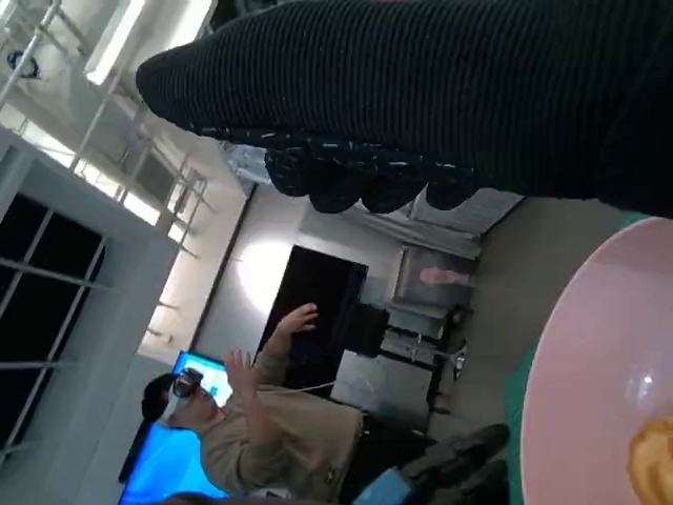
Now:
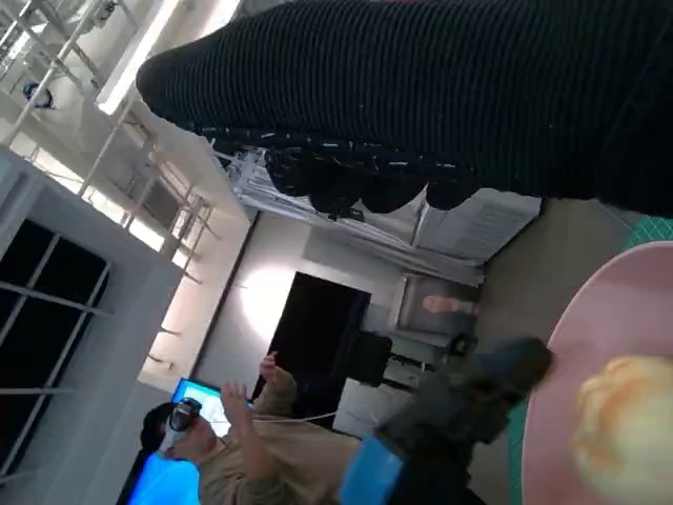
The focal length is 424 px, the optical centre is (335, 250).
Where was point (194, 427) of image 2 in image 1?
[195, 396]
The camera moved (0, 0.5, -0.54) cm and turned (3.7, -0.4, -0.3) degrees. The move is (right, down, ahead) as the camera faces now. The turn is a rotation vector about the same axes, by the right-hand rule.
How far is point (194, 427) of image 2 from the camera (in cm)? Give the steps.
Match in image 1: (195, 396)
Lens distortion: small
Corrected for the turn = (195, 396) rotated by (-3.7, 0.4, 0.3) degrees = (194, 426)
Parallax in y = 426 - 427 = -1 px, too small to triangulate
Depth by eye ≈ 113.1 cm
